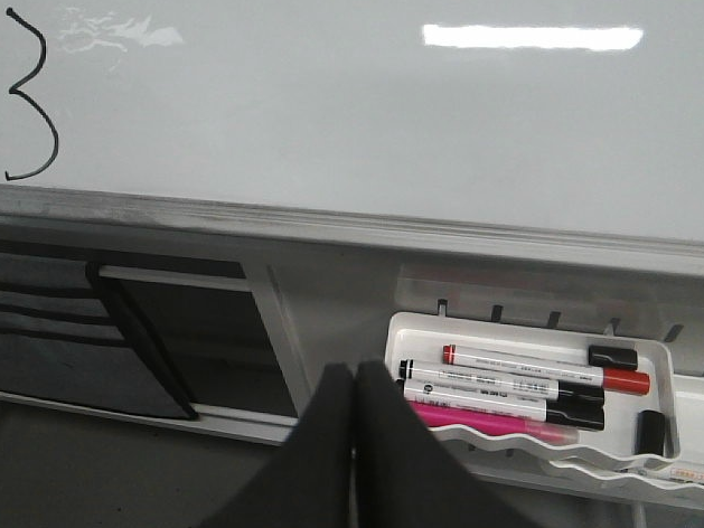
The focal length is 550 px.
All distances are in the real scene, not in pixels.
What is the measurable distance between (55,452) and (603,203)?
45.93 inches

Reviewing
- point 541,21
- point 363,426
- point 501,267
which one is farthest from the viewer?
point 501,267

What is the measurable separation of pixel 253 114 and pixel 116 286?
25.3cm

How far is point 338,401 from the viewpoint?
9.5 centimetres

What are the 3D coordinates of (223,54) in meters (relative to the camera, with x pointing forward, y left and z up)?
(0.291, 0.068, 0.111)

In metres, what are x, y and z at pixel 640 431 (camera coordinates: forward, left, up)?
(0.370, -0.193, -0.111)

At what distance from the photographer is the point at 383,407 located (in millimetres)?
92

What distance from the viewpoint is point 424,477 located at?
7.3 centimetres

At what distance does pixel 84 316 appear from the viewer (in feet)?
1.648

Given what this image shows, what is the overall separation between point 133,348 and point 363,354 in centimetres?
22.5

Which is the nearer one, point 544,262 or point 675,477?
point 544,262

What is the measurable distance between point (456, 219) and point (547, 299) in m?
0.124

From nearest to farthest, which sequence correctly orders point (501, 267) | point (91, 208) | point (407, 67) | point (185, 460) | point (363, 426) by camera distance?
1. point (363, 426)
2. point (407, 67)
3. point (501, 267)
4. point (91, 208)
5. point (185, 460)

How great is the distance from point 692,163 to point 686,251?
4.4cm

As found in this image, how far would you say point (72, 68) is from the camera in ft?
1.030

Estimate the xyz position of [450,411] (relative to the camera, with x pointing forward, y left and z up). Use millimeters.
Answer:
(387, -69, -103)

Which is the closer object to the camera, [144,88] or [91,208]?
[144,88]

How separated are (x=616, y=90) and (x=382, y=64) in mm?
112

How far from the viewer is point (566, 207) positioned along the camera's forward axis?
0.920 feet

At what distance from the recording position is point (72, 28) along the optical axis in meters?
0.305

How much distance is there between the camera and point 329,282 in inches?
16.12

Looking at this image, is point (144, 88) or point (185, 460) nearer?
point (144, 88)

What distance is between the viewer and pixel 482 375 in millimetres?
398
